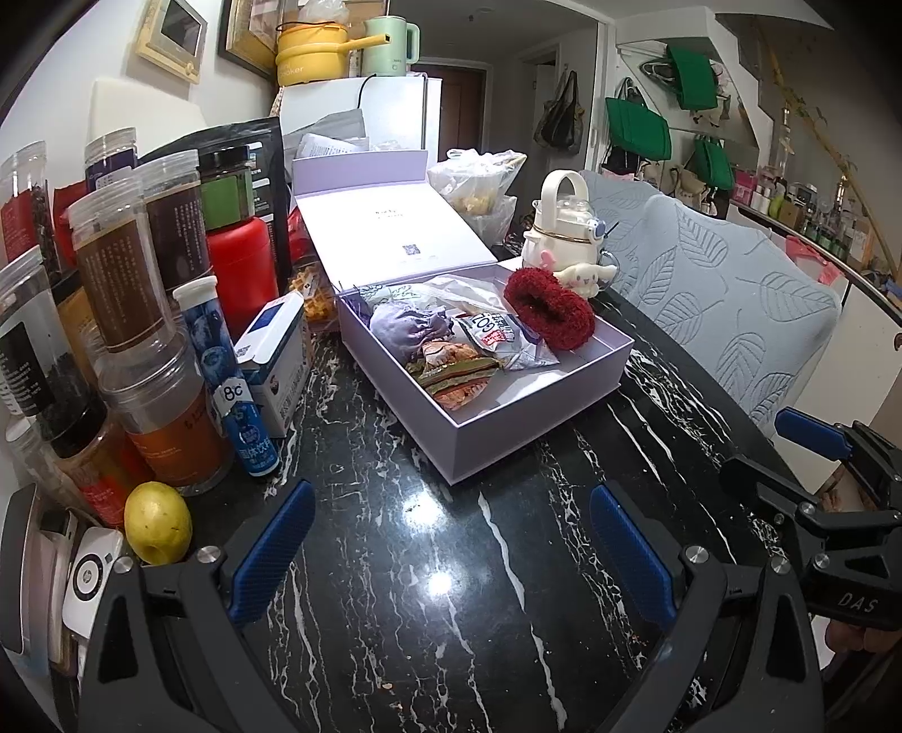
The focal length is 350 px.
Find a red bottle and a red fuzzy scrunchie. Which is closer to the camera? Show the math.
Red bottle: at (242, 260), depth ≈ 26.5 cm
Red fuzzy scrunchie: at (543, 304), depth ≈ 34.8 cm
Compare the depths: 26.5 < 34.8
Closer: red bottle
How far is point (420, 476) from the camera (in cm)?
24.9
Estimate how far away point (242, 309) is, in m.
0.285
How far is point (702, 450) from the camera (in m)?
0.274
